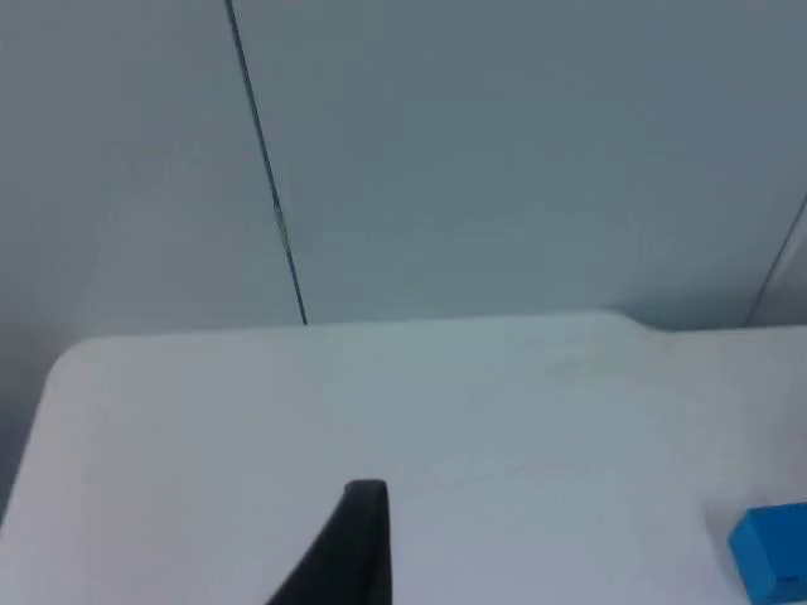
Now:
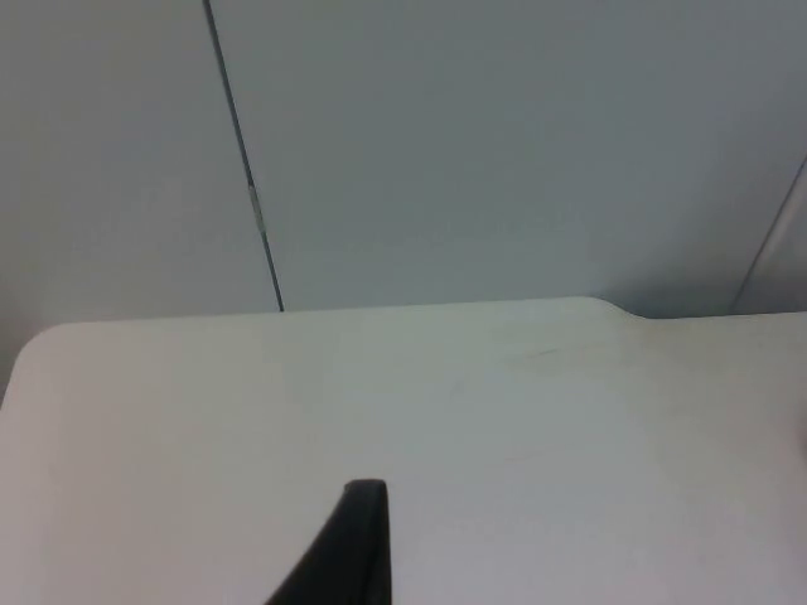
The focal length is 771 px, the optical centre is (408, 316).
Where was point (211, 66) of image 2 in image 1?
[239, 88]
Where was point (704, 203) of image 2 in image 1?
[717, 218]
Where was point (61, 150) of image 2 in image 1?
[94, 169]
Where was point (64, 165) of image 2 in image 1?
[98, 184]
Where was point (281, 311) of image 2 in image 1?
[304, 324]
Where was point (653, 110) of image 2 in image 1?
[667, 127]
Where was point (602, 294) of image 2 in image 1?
[617, 307]
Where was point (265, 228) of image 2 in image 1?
[288, 243]
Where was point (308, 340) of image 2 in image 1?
[329, 353]
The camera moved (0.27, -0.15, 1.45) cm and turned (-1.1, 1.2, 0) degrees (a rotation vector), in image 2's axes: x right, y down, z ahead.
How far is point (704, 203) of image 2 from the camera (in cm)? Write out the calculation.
Match in image 1: (717, 218)
Lens distortion: small
Corrected for the turn = (717, 218) rotated by (1.1, -1.2, 0) degrees = (699, 204)
Shift in x = 699 - 704 = -5 px, too small to triangulate
Depth by eye: about 57.8 cm
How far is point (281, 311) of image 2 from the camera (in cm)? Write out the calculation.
Match in image 1: (304, 324)
Lens distortion: small
Corrected for the turn = (304, 324) rotated by (1.1, -1.2, 0) degrees = (288, 309)
Shift in x = 288 - 281 = 7 px, too small to triangulate
Depth by eye: about 66.1 cm
